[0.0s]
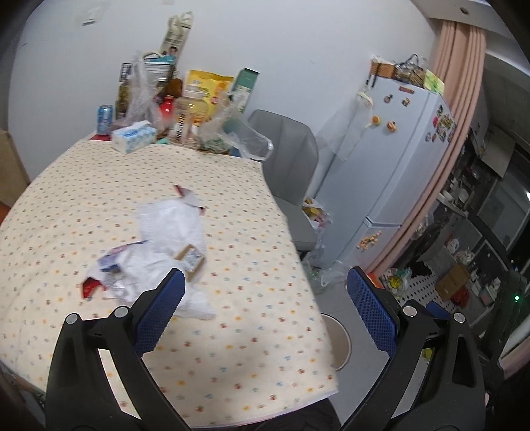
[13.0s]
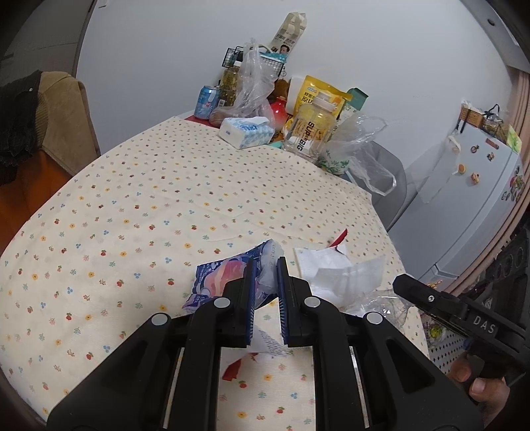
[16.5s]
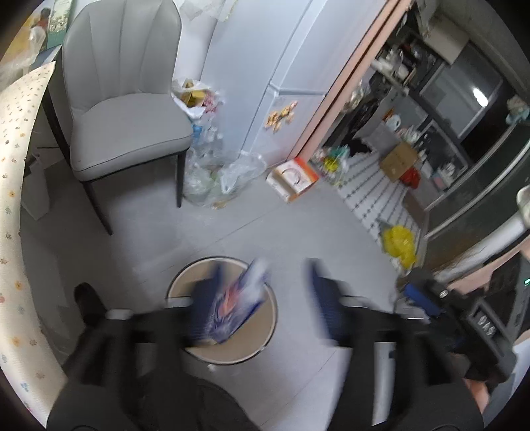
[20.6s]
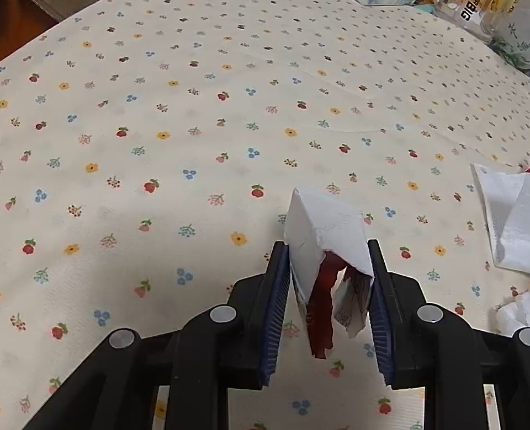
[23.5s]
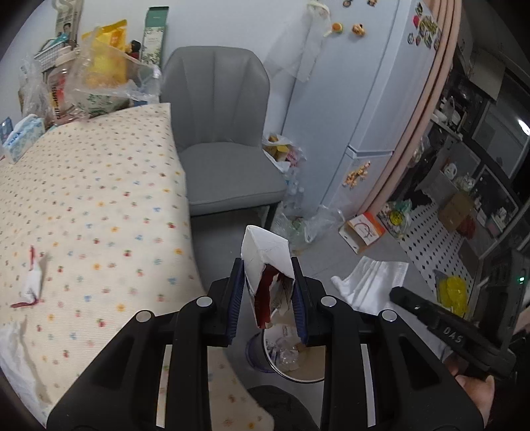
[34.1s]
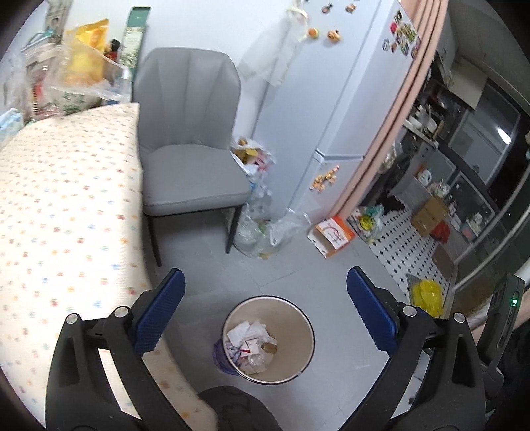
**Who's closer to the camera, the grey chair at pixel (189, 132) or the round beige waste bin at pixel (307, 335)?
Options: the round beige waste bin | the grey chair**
the round beige waste bin

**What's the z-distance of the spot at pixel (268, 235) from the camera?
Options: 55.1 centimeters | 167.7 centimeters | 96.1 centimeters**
96.1 centimeters

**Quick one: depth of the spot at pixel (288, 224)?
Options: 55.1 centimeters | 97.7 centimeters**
97.7 centimeters

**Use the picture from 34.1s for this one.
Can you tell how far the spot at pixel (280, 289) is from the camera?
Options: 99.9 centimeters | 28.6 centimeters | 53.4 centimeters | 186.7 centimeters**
99.9 centimeters

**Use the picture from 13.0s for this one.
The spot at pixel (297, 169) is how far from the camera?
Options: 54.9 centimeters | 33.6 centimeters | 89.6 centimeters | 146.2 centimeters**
54.9 centimeters

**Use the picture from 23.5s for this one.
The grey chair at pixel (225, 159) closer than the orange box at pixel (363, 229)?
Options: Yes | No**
Yes

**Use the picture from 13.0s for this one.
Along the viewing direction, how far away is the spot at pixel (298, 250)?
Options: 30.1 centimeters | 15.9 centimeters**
30.1 centimeters

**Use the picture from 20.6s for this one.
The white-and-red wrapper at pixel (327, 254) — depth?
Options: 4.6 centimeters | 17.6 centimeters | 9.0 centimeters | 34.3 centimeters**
9.0 centimeters

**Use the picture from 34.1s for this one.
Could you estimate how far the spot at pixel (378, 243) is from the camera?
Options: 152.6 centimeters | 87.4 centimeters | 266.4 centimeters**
152.6 centimeters

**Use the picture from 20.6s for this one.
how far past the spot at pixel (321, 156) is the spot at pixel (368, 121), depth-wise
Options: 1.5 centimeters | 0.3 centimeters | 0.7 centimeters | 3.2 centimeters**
3.2 centimeters

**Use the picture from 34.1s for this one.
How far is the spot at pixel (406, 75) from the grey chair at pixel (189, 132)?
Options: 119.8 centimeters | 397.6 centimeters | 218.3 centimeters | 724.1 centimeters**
119.8 centimeters

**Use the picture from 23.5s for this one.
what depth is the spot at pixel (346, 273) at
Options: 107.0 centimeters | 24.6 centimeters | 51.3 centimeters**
107.0 centimeters

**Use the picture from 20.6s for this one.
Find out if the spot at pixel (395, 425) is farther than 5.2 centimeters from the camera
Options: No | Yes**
Yes

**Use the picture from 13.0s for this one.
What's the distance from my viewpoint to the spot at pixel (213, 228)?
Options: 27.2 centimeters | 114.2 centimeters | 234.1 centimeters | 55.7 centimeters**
27.2 centimeters

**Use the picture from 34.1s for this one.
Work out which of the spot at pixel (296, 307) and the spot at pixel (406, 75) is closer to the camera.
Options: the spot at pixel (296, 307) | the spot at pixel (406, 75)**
the spot at pixel (296, 307)

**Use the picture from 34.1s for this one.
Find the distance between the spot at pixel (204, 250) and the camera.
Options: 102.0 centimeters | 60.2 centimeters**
102.0 centimeters

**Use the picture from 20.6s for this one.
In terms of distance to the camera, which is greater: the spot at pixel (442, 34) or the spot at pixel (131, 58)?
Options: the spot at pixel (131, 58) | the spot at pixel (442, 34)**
the spot at pixel (442, 34)

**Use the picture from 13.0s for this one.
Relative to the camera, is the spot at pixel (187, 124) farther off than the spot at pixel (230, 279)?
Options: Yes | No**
Yes

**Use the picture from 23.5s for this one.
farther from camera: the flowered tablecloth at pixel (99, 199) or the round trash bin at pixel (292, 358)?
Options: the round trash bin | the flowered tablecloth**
the round trash bin

